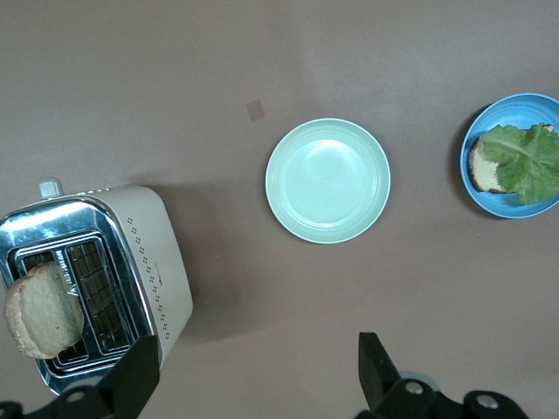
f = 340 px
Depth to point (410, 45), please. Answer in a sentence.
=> The distance between the lens and point (410, 45) is 53.2 cm.
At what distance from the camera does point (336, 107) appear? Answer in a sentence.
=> The estimated depth of point (336, 107) from the camera is 54.4 cm.
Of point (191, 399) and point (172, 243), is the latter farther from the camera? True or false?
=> false
